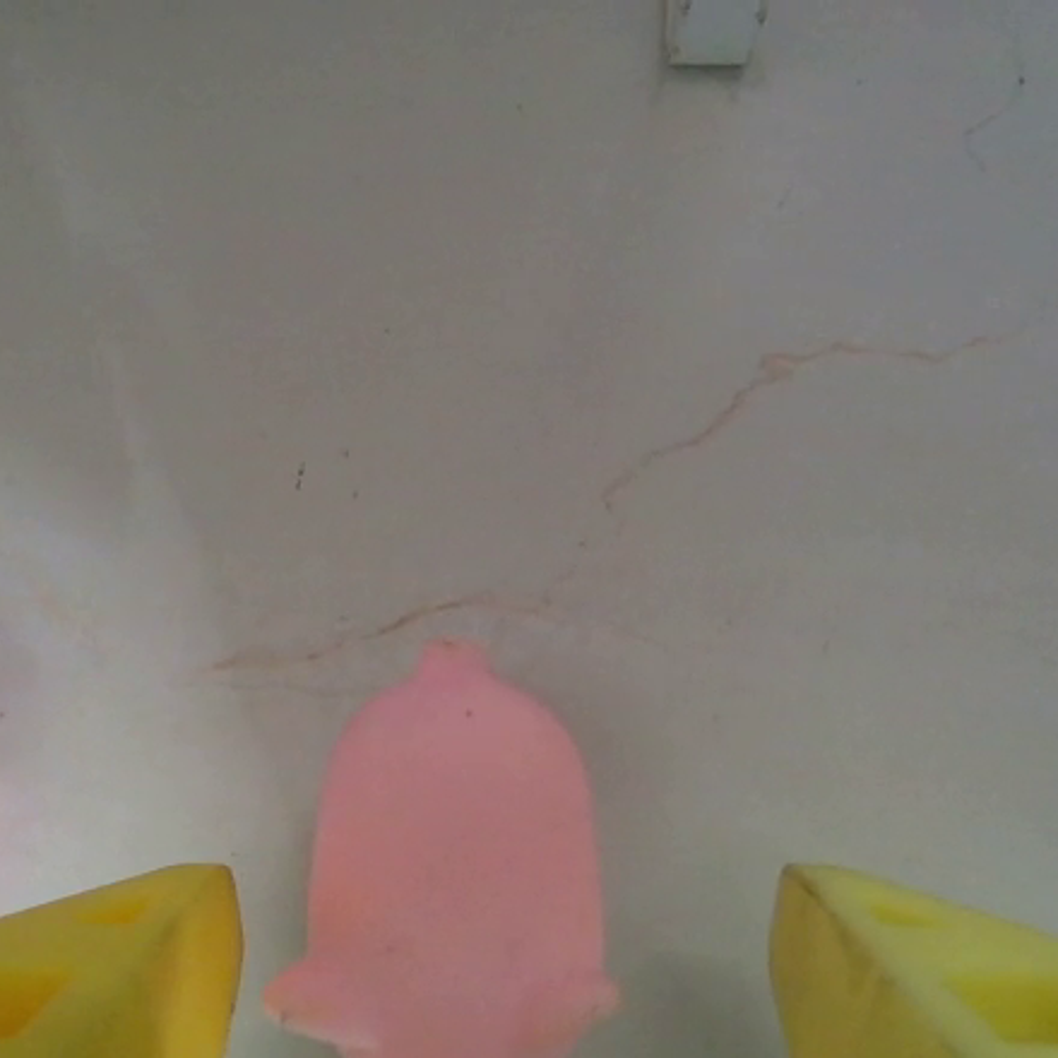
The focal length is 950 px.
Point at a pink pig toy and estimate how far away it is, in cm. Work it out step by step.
Location: (448, 975)
Opposite edges: (329, 1042), (581, 761)
Size in pixels = √((581 − 329)² + (1042 − 761)²) = 377 px
Real size ≈ 3.6 cm
Depth = focal length × real size / size in pixels = 950 × 3.6 / 377 = 9.1 cm
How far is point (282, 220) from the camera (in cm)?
13.3
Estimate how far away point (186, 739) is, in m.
0.12
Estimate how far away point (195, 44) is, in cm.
13.9
